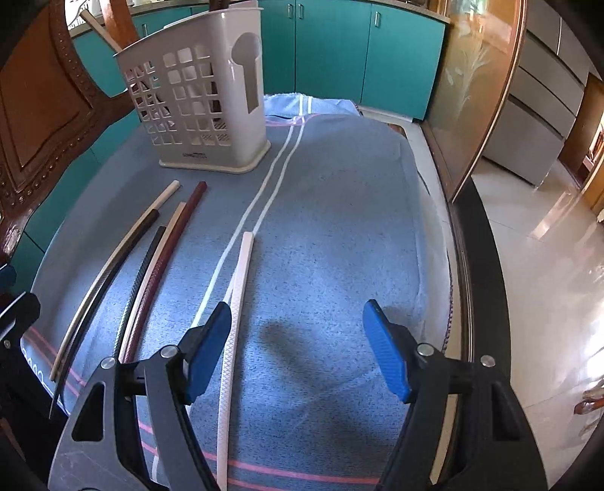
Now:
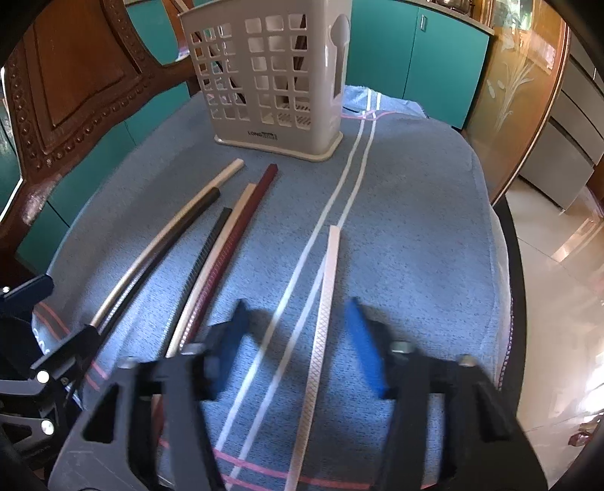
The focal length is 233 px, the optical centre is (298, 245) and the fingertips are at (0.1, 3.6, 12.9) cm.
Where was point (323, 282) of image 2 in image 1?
[234, 284]
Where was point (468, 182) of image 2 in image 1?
[395, 173]
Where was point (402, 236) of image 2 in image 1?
[313, 233]
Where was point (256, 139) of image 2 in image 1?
[191, 159]
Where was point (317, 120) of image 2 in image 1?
[235, 136]
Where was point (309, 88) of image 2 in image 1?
[222, 109]
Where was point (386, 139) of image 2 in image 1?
[310, 142]
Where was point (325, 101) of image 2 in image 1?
[240, 118]
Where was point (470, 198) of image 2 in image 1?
[396, 188]
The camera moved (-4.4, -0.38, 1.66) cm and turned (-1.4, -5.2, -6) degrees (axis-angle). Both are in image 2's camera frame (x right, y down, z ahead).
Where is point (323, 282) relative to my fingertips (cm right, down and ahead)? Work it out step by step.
Match in image 1: (234, 284)
Lens distortion: small
Without the rotation = (234, 284) rotated by (1.4, 5.2, 6) degrees = (253, 272)
Shift in x = 253 - 323 = -70 px
Pixels from centre = 253 - 298 = -45 px
Depth = (focal length * move right - pixels from centre * move ahead) / shift = (233 * (-4.4) - (-45) * 1.66) / (-70) = (-1025.2 - (-74.7)) / (-70) = -950.5 / (-70) = 13.6 cm
Right of the camera = (x - centre x) * depth / focal length = (323 - 298) * 13.6 / 233 = 1.5 cm
Down from the camera = (y - centre y) * depth / focal length = (282 - 245) * 13.6 / 233 = 2.2 cm
From the fingertips = (right, down, depth) - fingertips = (1.5, 2.2, 13.6) - (0.1, 3.6, 12.9) = (1.4, -1.4, 0.7) cm
Between the fingers? maybe
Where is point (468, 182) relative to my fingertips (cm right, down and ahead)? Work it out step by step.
Match in image 1: (395, 173)
Lens distortion: too large to triangulate
Depth ≈ 16.6 cm
Right of the camera ≈ 15.6 cm
Down from the camera ≈ -5.7 cm
From the fingertips = (right, down, depth) - fingertips = (15.6, -5.7, 16.6) - (0.1, 3.6, 12.9) = (15.5, -9.3, 3.7) cm
Between the fingers? no
